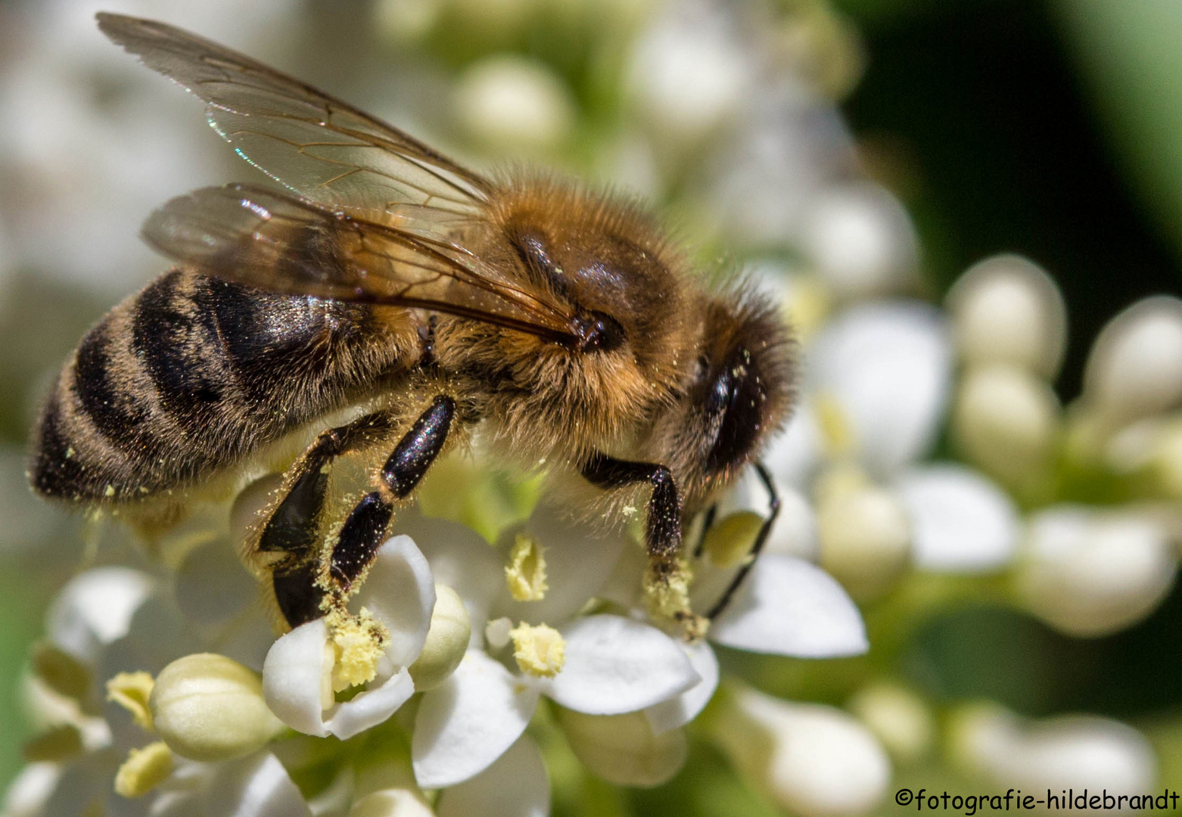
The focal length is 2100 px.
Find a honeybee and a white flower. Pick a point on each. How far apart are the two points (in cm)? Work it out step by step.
Honeybee: pixel (402, 338), depth ≈ 3.5 cm
White flower: pixel (586, 642), depth ≈ 3.5 cm
Difference across the image ≈ 0.6 cm
Depth difference = 3.5 - 3.5 = 0.0 cm
Distance = √(difference across the image² + depth difference²) = √(0.6² + 0.0²) = 0.6 cm
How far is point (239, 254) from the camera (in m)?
0.032
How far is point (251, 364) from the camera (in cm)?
3.4
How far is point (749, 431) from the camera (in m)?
0.036
